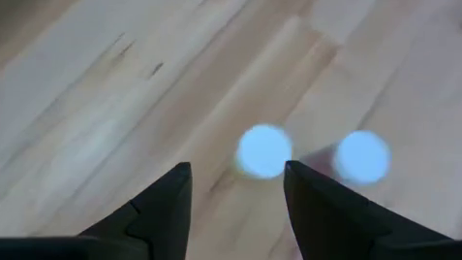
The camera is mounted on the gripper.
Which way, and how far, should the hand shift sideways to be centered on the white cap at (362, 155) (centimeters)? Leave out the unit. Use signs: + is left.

-6.6

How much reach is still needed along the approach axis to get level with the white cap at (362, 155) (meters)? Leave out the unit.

0.044

